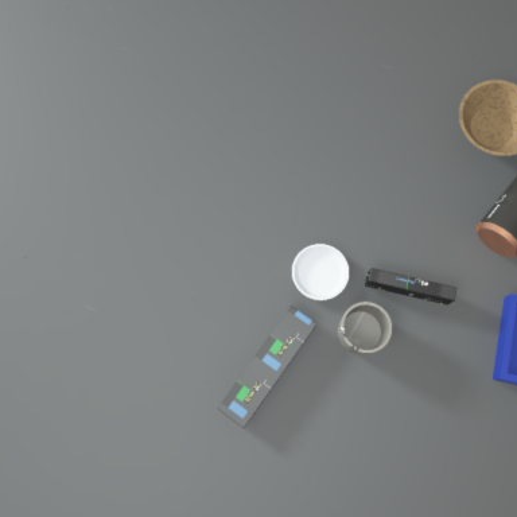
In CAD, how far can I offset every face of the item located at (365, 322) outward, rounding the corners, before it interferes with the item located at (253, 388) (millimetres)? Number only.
22
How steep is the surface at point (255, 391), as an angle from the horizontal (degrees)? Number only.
0
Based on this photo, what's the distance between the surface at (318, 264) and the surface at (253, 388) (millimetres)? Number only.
147
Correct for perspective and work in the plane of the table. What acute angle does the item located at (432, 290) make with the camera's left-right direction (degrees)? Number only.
13
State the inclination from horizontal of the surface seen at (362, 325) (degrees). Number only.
0
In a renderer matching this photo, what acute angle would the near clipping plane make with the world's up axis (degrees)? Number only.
76
